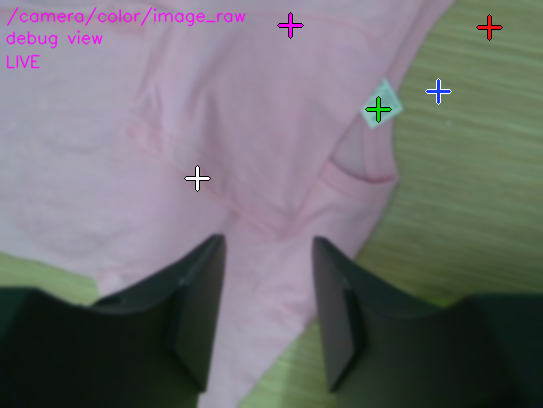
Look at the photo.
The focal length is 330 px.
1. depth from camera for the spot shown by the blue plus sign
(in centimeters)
27.3 cm.
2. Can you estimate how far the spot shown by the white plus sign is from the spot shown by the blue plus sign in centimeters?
21.8 cm.
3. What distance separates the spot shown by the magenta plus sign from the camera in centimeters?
28.0 cm.
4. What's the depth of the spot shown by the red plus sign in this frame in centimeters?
26.5 cm.
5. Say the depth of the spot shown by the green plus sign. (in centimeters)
27.6 cm.
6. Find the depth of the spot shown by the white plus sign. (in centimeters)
29.9 cm.
